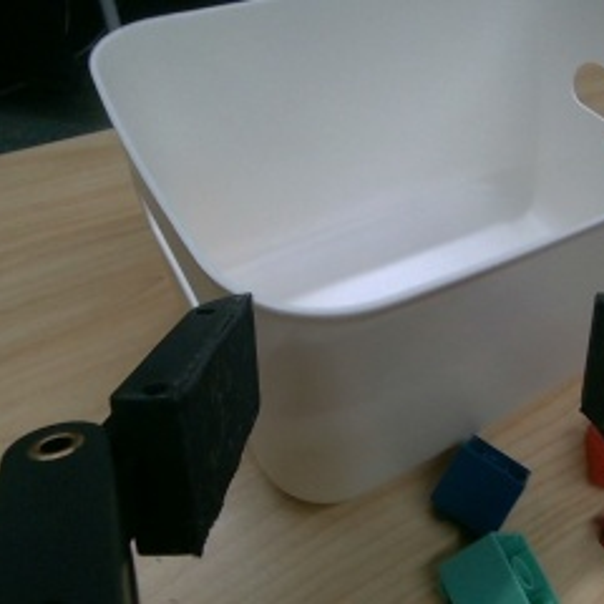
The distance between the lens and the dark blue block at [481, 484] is 23.2 centimeters.
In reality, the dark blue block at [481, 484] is 3.0 centimeters wide.
